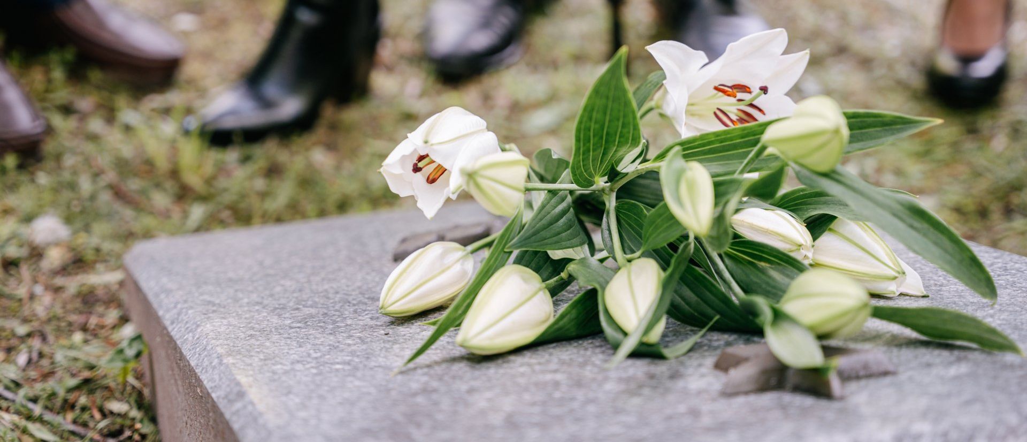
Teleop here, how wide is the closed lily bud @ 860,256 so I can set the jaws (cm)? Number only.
3.9
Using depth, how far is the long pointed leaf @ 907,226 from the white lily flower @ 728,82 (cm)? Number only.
19.1
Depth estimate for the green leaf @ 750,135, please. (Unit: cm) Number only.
65.1
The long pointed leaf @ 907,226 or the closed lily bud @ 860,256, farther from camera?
closed lily bud
